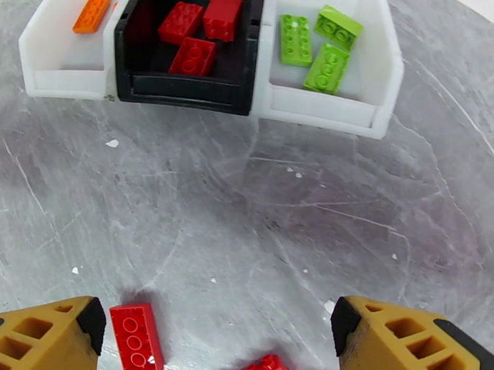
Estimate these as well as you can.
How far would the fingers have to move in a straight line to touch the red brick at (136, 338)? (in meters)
From the fingertips, the distance to the red brick at (136, 338) comes to 0.163 meters.

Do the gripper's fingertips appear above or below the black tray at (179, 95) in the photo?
In the photo, the gripper's fingertips are below the black tray at (179, 95).

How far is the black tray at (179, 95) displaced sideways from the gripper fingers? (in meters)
I need to move sideways to line up with the black tray at (179, 95), and the move is 0.032 meters left.

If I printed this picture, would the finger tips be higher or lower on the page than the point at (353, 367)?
The finger tips are higher in the picture.

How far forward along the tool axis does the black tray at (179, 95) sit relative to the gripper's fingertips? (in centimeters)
Only counting the approach direction, the black tray at (179, 95) is forward of the fingertip plane by 19.3 centimeters.

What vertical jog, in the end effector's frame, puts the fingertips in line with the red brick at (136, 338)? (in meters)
For the arm to point straight at the red brick at (136, 338), its up/down shift in the end effector's frame is 0.135 meters down.

